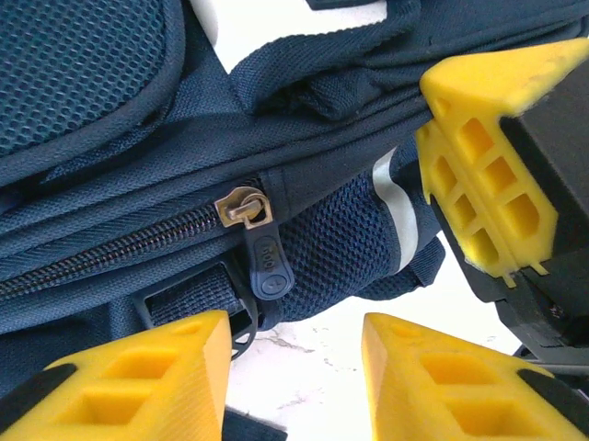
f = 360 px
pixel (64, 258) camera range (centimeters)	10.3
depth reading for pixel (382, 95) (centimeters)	11.3
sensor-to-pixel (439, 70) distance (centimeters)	11.1
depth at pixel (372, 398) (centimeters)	8.9
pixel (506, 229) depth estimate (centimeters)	9.3
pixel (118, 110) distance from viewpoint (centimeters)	10.0
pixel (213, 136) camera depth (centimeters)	10.4
